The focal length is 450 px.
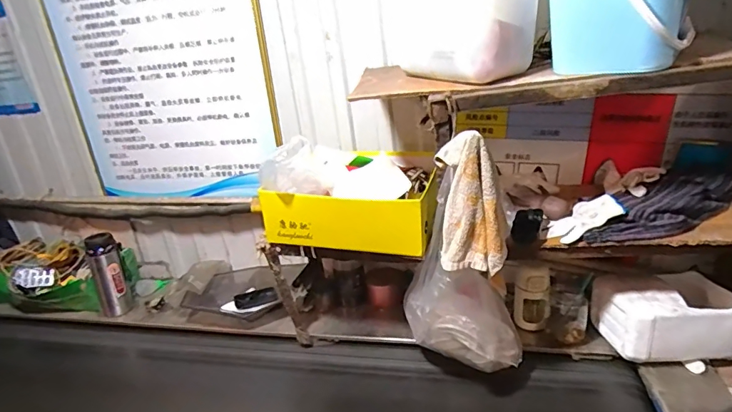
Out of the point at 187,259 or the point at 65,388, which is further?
the point at 187,259

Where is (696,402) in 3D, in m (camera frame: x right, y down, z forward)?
(0.585, 0.348, 0.802)

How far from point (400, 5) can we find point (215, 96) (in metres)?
0.525

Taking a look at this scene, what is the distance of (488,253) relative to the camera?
0.755 metres

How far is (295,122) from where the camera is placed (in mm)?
1169

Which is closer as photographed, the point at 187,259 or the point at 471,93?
the point at 471,93

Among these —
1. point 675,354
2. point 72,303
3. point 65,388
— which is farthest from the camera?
point 72,303

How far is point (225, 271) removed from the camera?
1.296 metres

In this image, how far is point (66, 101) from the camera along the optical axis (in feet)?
4.435

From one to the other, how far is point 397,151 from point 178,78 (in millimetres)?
605

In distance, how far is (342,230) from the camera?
891 mm

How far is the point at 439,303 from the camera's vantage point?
0.873 metres

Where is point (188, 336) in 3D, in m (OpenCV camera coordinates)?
(-0.457, 0.335, 1.169)

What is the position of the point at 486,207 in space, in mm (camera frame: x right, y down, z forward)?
(197, 2, 744)

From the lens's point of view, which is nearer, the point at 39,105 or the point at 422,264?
the point at 422,264

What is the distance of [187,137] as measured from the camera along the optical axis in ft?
4.054

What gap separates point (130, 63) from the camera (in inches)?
46.95

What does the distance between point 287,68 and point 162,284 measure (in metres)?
0.759

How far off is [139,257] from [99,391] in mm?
474

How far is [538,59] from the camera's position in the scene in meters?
0.836

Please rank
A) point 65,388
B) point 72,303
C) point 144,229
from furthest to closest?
point 144,229 > point 72,303 > point 65,388

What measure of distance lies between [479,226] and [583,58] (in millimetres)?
330

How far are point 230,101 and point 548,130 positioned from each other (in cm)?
77.5
